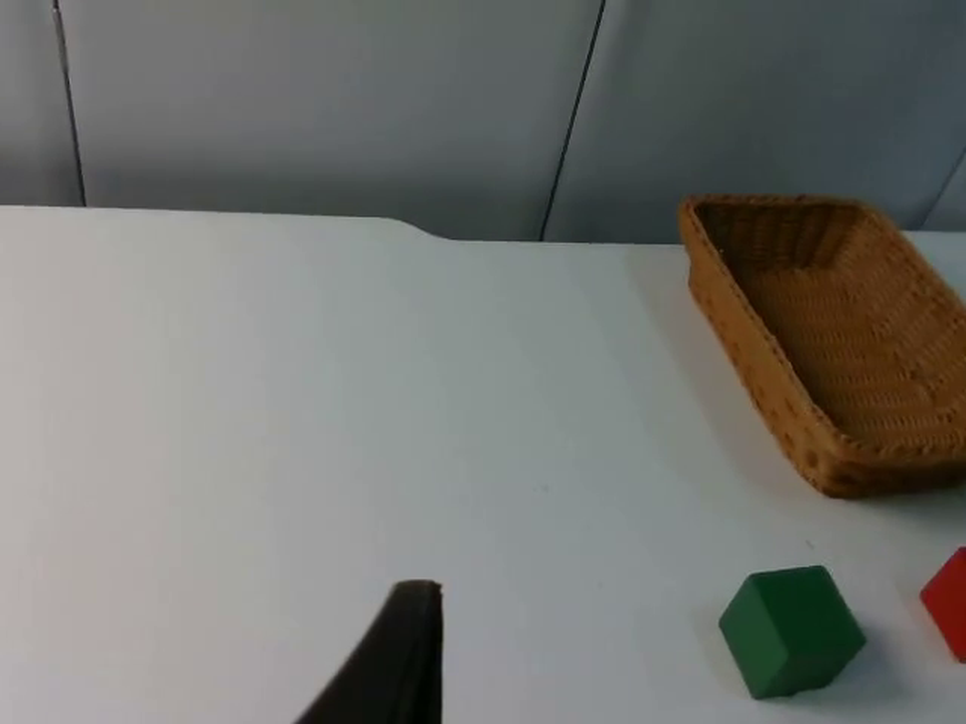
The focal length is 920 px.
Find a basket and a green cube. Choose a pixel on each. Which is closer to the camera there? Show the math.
Basket: pixel (839, 331), depth ≈ 77.7 cm
Green cube: pixel (793, 634), depth ≈ 48.8 cm
Comparison: 48.8 < 77.7
Closer to the camera: green cube
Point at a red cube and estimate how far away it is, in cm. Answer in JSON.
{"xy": [941, 587], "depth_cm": 57.1}
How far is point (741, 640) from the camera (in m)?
0.522
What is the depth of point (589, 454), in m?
0.629
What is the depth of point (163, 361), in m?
0.626
